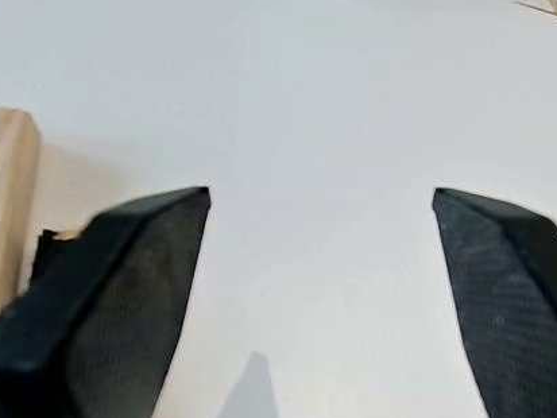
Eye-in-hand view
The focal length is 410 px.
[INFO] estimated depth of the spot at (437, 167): 21.8 centimetres.
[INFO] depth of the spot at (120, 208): 8.2 centimetres.
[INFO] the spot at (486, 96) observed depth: 26.9 centimetres.
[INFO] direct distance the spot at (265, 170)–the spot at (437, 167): 9.8 centimetres.
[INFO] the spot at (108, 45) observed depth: 21.4 centimetres.
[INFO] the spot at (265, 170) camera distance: 19.0 centimetres.
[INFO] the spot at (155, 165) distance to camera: 17.7 centimetres.
